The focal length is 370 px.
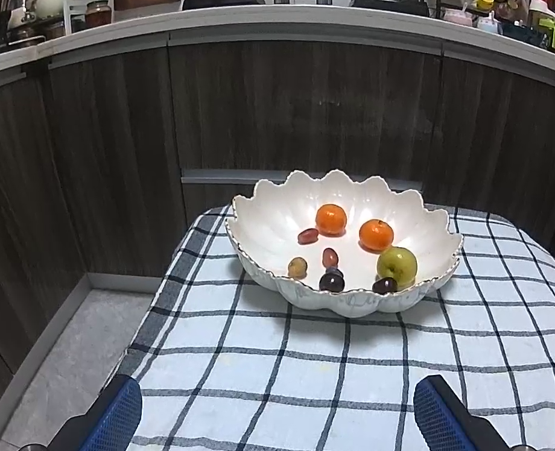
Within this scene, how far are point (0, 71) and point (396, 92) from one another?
35.56 inches

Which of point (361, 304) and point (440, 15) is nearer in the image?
point (361, 304)

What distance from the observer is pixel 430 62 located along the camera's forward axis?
696 millimetres

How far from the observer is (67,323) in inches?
38.89

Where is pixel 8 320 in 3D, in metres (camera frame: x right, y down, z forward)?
(-0.669, 0.209, 0.720)

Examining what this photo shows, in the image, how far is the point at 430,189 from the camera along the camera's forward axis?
845 millimetres

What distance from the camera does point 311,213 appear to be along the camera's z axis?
21.36 inches

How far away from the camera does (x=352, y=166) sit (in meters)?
0.84

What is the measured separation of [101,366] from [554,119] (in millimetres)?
1344

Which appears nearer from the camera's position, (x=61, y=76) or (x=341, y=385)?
(x=341, y=385)

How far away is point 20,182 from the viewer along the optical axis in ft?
2.51

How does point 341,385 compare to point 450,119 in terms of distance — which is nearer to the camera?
point 341,385

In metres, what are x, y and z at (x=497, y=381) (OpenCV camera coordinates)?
(0.221, 0.147, 0.297)

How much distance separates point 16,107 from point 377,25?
84.1 centimetres

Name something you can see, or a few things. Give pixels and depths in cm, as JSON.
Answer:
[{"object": "bowl ran dark cabinet fronts", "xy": [293, 109], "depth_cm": 79.3}, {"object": "bench", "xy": [341, 410], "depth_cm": 28.2}]

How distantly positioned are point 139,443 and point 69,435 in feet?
0.74

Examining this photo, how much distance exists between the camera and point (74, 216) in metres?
1.00

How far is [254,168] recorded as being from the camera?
0.88 metres
